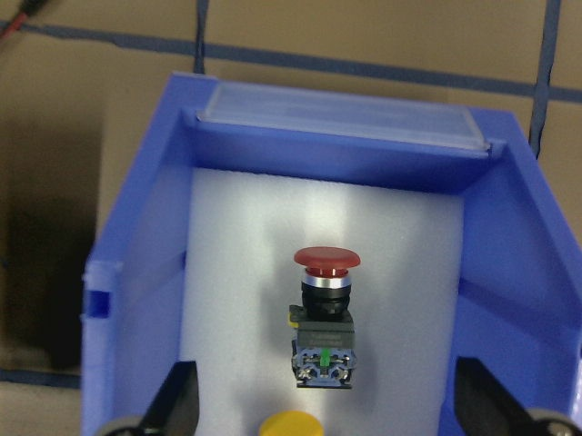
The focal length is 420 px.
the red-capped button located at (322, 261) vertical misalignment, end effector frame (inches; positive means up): 1.0
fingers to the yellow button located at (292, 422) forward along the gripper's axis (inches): 3.7
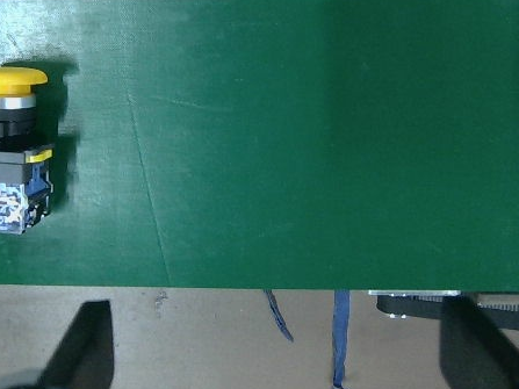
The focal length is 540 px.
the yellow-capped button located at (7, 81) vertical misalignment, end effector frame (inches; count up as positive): 2.5
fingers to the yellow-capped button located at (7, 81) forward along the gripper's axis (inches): 4.3
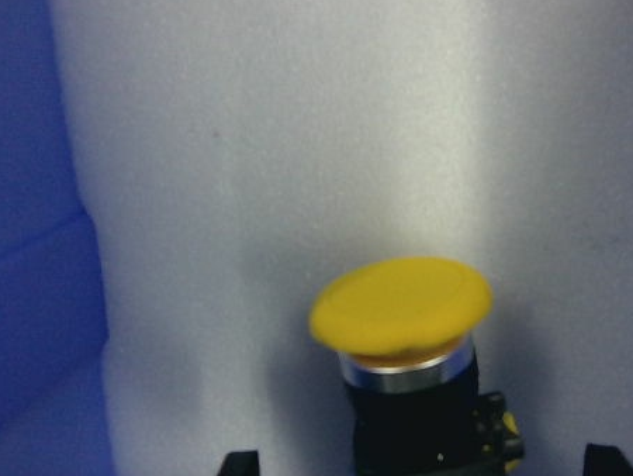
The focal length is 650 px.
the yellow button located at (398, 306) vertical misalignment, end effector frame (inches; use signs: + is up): 1.8
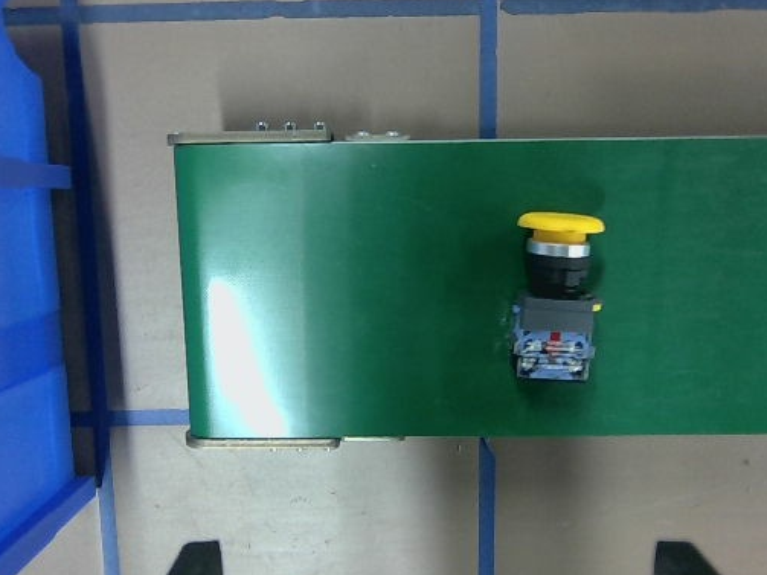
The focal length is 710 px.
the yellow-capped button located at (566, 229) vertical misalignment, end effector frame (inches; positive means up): 2.8
